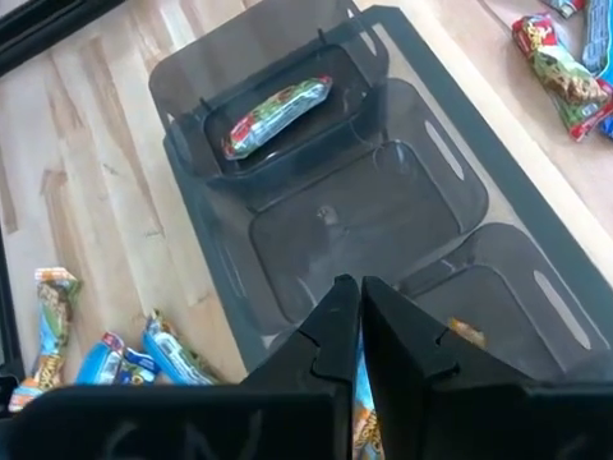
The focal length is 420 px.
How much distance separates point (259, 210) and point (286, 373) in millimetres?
351

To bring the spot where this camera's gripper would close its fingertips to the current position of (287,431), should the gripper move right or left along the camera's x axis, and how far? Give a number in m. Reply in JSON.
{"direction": "left", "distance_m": 0.017}

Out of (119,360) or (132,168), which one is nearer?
(119,360)

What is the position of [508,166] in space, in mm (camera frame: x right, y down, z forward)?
(178, -56, 356)

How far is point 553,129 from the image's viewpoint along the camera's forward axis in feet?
1.16

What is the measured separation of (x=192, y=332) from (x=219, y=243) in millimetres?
87

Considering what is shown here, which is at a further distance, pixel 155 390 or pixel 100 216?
pixel 100 216

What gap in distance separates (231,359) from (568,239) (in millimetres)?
303

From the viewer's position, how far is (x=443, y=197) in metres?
0.36

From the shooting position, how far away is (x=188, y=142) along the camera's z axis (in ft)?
1.48

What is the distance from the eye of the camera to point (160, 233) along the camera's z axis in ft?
1.43

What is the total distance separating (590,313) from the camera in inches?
12.09

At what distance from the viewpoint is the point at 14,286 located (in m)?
0.47

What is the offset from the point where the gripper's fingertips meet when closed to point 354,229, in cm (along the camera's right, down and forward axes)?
(2.8, -1.9, 26.8)

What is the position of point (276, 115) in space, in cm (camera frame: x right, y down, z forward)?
(-2.9, -11.1, 40.5)

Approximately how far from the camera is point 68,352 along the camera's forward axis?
0.42 m

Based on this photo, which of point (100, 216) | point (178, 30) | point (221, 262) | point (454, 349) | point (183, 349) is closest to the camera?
point (454, 349)

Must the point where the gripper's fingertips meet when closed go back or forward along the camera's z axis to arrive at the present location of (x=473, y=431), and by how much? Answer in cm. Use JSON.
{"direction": "back", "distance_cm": 6.2}

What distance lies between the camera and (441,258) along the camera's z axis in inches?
13.69

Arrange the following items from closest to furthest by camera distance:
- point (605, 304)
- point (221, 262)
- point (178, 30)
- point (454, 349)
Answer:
point (454, 349)
point (605, 304)
point (221, 262)
point (178, 30)

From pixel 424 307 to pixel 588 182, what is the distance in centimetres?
17.2

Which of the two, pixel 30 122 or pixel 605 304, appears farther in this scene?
pixel 30 122

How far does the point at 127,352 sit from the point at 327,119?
28.9 cm

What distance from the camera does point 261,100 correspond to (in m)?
0.45

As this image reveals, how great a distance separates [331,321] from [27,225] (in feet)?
1.71

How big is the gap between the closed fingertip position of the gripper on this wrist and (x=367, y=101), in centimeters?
25.8

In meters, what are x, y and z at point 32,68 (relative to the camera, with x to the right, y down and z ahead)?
(-0.365, -0.216, 0.568)
